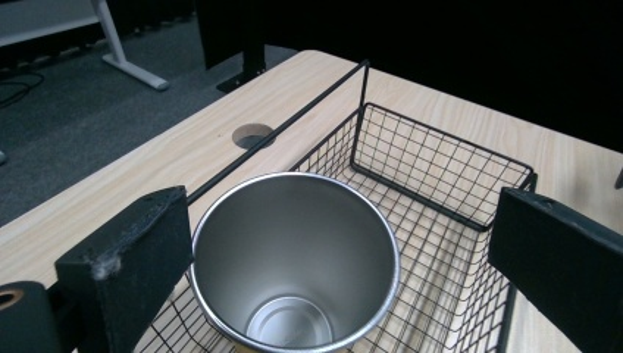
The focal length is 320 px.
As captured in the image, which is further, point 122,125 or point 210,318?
point 122,125

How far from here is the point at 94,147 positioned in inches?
50.03

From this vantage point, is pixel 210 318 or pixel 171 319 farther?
pixel 171 319

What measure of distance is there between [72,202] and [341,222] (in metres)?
0.26

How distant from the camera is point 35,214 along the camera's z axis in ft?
0.90

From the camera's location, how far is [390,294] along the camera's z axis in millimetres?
117

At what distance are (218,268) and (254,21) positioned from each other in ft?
4.65

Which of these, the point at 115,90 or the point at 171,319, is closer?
the point at 171,319

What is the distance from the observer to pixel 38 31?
1.45 m

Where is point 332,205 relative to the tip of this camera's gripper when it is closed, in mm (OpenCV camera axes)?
(1, 7, 52)

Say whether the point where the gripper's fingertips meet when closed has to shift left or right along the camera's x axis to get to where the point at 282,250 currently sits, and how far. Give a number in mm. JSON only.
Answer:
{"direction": "left", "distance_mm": 28}

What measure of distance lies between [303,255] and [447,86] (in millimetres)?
599

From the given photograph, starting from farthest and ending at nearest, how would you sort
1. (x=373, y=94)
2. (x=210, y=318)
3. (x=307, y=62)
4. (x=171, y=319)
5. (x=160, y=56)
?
1. (x=160, y=56)
2. (x=307, y=62)
3. (x=373, y=94)
4. (x=171, y=319)
5. (x=210, y=318)

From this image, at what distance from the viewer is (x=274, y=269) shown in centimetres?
21.4

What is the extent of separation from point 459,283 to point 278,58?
1836 millimetres

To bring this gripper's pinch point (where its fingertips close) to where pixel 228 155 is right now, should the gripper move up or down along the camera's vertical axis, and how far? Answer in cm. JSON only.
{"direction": "up", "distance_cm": 3.1}

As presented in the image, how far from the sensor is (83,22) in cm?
155.0

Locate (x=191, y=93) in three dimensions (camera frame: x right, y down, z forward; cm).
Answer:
(-59.8, -41.5, 158.5)

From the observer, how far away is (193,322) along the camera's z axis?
0.21 metres

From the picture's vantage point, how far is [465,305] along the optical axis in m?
0.24

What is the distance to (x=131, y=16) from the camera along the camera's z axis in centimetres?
200.5

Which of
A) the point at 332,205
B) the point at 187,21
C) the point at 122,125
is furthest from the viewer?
the point at 187,21

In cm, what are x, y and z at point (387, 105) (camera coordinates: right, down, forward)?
(10.3, -9.8, 43.5)

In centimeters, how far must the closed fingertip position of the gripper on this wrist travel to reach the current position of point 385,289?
4.7

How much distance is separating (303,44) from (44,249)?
31.40 inches

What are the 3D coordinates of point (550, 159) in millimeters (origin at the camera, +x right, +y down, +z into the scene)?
(284, -20, 376)

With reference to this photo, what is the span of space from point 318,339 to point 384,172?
0.17m
